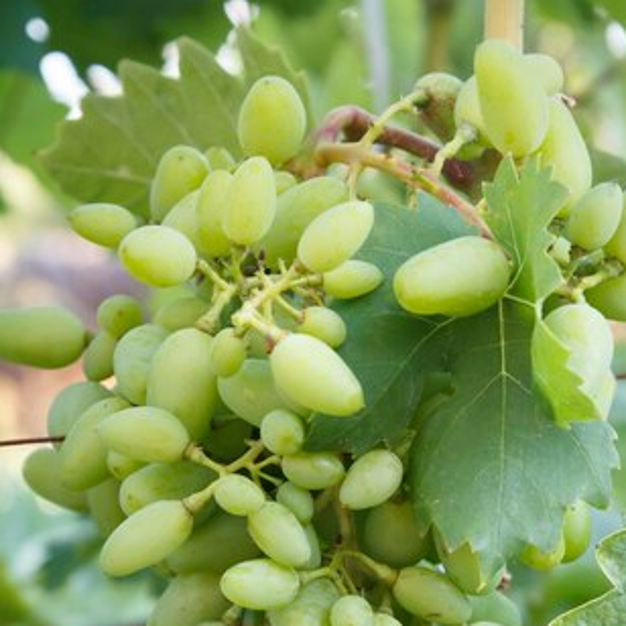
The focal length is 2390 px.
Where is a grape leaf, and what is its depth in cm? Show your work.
Location: (503, 448)
Edge pixels: (488, 309), (513, 553)
Size in the image = √((513 - 488)² + (553 - 309)²) = 245 px
Real size ≈ 4.8 cm
Depth = focal length · real size / size in the image = 2390 · 4.8 / 245 = 46.8 cm
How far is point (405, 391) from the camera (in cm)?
47.7
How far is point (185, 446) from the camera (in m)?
0.476
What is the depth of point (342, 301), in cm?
48.2
